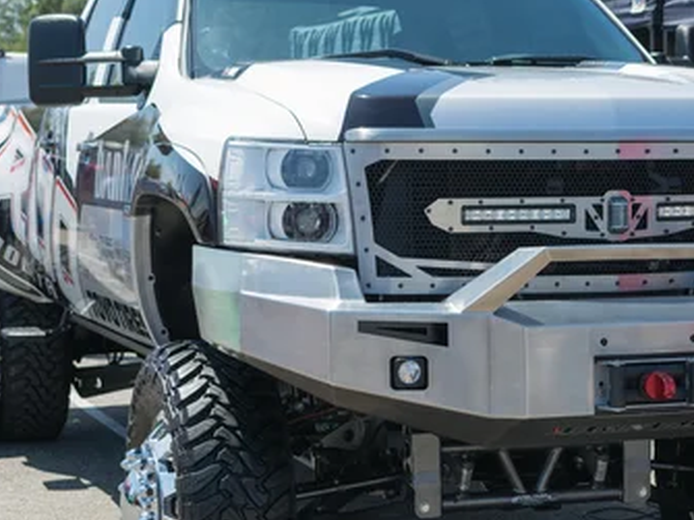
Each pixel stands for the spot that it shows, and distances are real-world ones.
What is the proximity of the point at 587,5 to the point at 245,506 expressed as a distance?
266cm

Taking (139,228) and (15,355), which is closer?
(139,228)

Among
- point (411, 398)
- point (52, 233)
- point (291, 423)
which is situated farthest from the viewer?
point (52, 233)

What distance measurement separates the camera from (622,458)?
16.4 feet

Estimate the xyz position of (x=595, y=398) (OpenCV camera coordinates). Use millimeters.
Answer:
(626, 350, 4293)

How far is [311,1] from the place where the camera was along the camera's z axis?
5883mm

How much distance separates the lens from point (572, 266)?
14.8 feet

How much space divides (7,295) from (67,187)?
176 cm

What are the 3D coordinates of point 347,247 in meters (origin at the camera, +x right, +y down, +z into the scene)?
(0.00, -0.03, 4.40)

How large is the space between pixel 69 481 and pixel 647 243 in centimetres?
387

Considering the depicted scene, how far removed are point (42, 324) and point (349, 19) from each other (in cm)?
307

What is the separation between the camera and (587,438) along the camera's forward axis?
456 cm

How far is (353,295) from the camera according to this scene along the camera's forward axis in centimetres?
432

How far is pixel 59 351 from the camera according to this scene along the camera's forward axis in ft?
27.2

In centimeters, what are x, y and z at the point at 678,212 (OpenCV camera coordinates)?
(90, -13, 460)

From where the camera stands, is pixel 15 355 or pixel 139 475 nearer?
pixel 139 475

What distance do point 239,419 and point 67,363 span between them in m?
3.85

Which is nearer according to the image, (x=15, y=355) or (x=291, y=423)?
(x=291, y=423)

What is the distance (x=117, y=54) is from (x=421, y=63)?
1131mm

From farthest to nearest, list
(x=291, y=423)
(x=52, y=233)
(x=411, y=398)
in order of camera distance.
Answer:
(x=52, y=233)
(x=291, y=423)
(x=411, y=398)

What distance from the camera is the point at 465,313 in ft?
13.9

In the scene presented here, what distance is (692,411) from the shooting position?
4.41 metres

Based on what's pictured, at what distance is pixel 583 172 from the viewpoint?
4.53 meters
